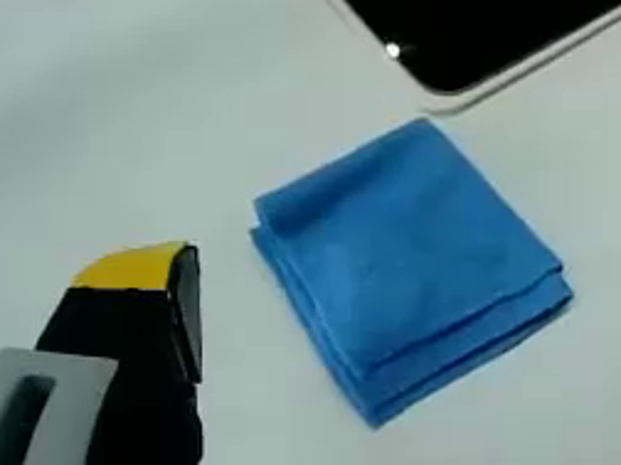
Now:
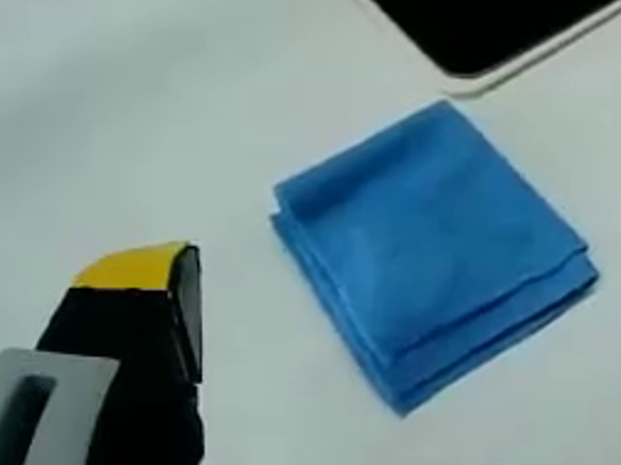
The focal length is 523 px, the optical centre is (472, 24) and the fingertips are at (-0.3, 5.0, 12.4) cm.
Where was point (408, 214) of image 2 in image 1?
[385, 230]
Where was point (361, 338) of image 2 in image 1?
[335, 352]
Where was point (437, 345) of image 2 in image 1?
[408, 361]
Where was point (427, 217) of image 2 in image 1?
[402, 234]
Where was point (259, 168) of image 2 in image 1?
[245, 177]
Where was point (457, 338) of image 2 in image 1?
[427, 354]
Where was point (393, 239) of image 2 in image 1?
[369, 255]
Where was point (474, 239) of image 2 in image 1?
[448, 257]
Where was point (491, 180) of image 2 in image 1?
[468, 198]
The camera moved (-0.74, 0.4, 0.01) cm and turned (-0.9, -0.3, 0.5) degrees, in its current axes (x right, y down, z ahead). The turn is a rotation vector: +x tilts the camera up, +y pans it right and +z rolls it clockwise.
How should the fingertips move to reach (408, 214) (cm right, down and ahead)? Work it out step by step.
Match in image 1: (385, 230)
Lens distortion: too large to triangulate
Depth by eye ≈ 19.4 cm
Right of the camera ≈ -2.5 cm
Down from the camera ≈ 7.5 cm
Offset = (right, down, depth) − fingertips = (-2.5, 7.5, 19.4) − (-0.3, 5.0, 12.4) = (-2.2, 2.5, 7.0) cm
Between the fingers? no
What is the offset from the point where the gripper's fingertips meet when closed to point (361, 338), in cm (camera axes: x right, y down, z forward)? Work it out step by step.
Match in image 1: (335, 352)
Lens distortion: too large to triangulate
Depth by eye ≈ 15.7 cm
Right of the camera ≈ -3.9 cm
Down from the camera ≈ 11.1 cm
Offset = (right, down, depth) − fingertips = (-3.9, 11.1, 15.7) − (-0.3, 5.0, 12.4) = (-3.6, 6.1, 3.3) cm
Between the fingers? no
